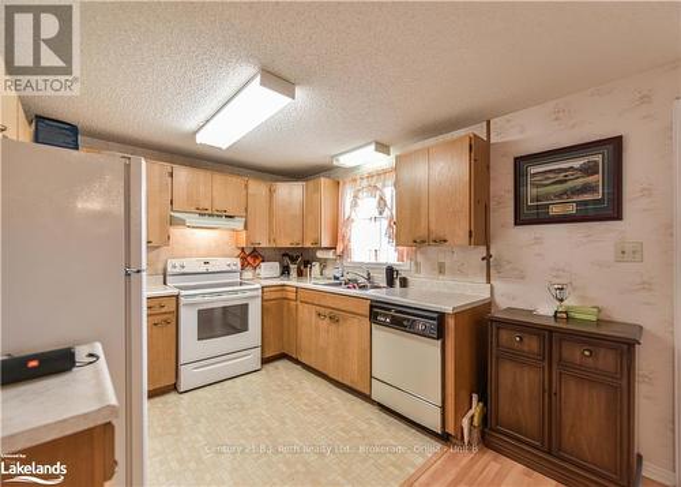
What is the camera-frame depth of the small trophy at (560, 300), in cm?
197.1
